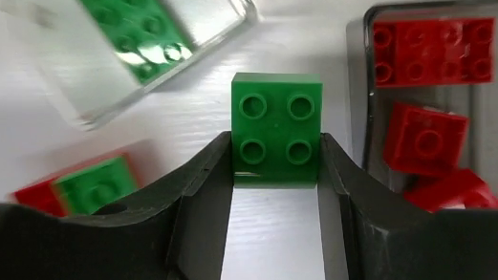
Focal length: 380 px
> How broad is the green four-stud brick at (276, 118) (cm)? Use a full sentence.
The real-world width of the green four-stud brick at (276, 118) is close to 3.1 centimetres.
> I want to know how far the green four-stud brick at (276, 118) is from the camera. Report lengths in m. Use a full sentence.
The z-distance from the camera to the green four-stud brick at (276, 118) is 0.131 metres.
